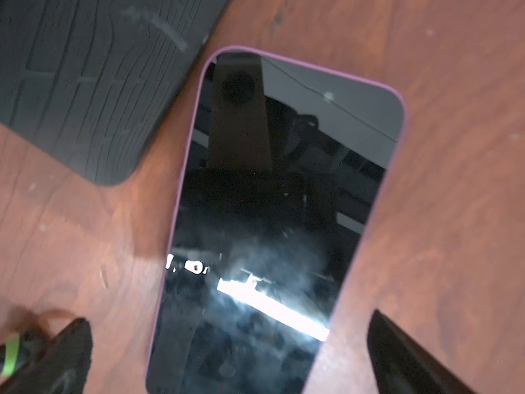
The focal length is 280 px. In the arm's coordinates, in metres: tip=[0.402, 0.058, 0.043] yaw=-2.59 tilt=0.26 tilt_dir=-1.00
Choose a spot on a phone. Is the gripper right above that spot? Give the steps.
Phone: at (294, 131)
Spot straight below the gripper: (232, 282)
Error right in the picture ~ 0.023 m
Error up in the picture ~ 0.058 m
Picture right, in the arm's axes = (cos(yaw), sin(yaw)) = (cos(-2.59), sin(-2.59)) = (-0.852, -0.524)
Picture up, in the arm's axes = (-sin(yaw), cos(yaw)) = (0.524, -0.852)
Move = error right * picture right + error up * picture up = 0.023 * (-0.852, -0.524) + 0.058 * (0.524, -0.852) = (0.011, -0.061) m
Target = tip + move = (0.402, 0.058) + (0.011, -0.061) = (0.413, -0.003) m
Length of the move = sqrt(0.011**2 + (-0.061)**2) = 0.062 m
Lined up (within 0.02 m)? 0.062 >= 0.02, so no
